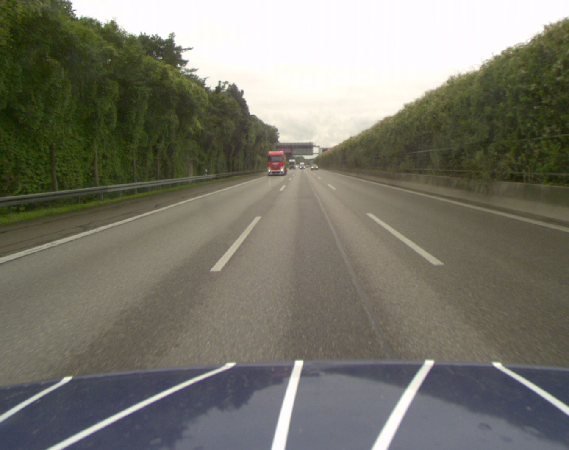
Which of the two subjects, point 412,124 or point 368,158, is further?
point 368,158

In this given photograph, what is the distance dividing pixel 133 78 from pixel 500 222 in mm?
20662

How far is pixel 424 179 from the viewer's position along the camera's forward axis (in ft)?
62.1

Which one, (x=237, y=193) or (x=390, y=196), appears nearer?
(x=390, y=196)

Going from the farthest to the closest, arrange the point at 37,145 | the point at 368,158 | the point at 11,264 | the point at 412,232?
the point at 368,158, the point at 37,145, the point at 412,232, the point at 11,264

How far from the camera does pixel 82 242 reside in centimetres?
942

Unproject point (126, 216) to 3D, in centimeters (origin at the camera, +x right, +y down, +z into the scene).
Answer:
(-556, -38, 1399)

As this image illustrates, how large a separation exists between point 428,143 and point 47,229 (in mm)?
17395

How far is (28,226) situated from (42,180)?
567 cm

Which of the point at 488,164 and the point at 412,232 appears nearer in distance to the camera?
the point at 412,232

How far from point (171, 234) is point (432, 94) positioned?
1564 centimetres

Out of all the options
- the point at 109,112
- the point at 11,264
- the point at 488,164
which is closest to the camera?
the point at 11,264

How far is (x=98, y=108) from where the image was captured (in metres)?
19.5

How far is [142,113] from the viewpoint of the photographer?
23.8 metres

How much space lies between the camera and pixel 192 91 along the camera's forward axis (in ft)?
94.5

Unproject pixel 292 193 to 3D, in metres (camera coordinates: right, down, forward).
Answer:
(0.51, -1.84, 21.58)

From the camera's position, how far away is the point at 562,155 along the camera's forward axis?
9.51 m

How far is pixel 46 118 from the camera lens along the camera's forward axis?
16.1 m

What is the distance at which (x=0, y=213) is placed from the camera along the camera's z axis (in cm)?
1392

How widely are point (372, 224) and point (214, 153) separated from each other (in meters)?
37.1

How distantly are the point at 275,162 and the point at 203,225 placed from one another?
46213 mm

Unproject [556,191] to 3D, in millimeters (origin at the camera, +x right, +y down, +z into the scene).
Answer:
(7096, -885, 9729)

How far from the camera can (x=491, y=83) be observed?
11993 millimetres
